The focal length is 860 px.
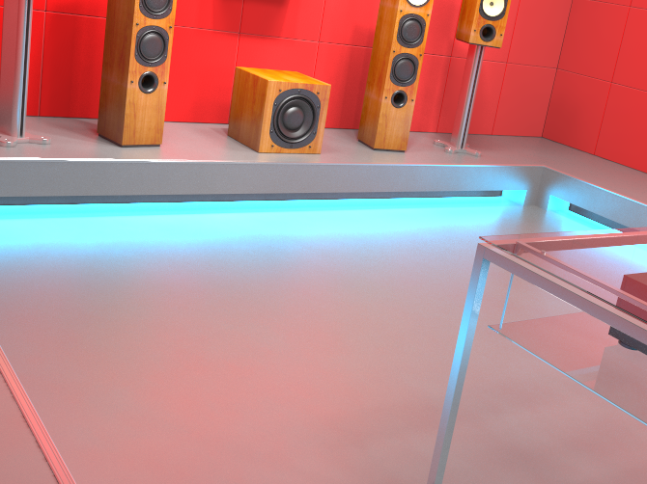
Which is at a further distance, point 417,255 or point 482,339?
point 417,255

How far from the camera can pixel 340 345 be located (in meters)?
2.83

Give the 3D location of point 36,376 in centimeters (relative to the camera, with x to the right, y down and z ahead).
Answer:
(-77, 36, 237)

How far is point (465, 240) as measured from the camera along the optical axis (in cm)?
419

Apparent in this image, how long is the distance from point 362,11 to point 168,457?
345 centimetres

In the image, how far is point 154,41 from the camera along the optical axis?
378 centimetres

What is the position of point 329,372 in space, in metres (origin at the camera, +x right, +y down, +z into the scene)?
(0.02, 0.40, 2.63)

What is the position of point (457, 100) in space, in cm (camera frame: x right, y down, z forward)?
(88, -93, 555)

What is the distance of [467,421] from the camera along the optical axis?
2459 millimetres

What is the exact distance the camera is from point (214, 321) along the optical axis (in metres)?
2.86

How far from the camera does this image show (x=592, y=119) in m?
5.69

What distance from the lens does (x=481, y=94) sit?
564 cm

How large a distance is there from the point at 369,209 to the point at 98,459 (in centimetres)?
262

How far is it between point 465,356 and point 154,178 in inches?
87.4

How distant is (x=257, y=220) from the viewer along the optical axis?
3.99 m

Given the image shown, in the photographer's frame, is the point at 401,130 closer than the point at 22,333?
No

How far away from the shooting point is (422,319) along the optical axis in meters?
3.14

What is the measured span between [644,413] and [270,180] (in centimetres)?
269

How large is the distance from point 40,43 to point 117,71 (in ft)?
1.70

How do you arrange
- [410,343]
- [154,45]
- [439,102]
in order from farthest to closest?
[439,102]
[154,45]
[410,343]

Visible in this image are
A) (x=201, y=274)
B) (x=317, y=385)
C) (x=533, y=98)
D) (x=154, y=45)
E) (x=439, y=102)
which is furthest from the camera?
(x=533, y=98)

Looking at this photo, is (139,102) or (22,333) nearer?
(22,333)

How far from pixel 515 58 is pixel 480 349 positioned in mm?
3265
